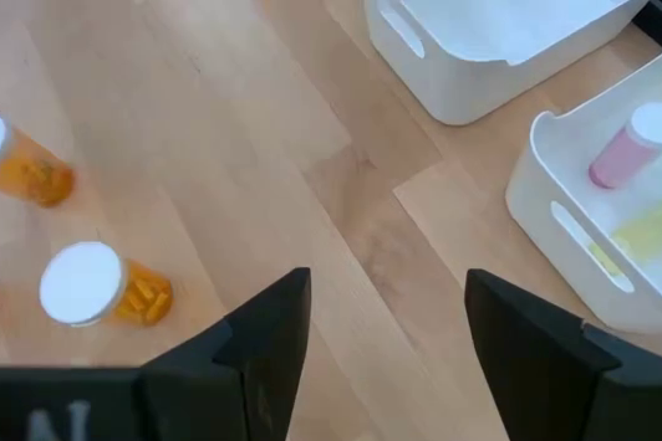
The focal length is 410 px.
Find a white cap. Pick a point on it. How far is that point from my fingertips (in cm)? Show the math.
Where the fingertips would meet: at (389, 293), depth ≈ 10.9 cm
White cap: at (82, 283), depth ≈ 21.7 cm
Forward = object depth - fingertip depth = 21.7 - 10.9 = 10.8 cm
Right of the fingertips ≈ -15.6 cm
Down from the fingertips ≈ 1.4 cm
Total distance = √(forward² + right² + down²) = √(10.8² + (-15.6)² + 1.4²) = 19.0 cm
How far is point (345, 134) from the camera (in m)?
0.319
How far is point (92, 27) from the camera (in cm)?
39.0
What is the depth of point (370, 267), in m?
0.278
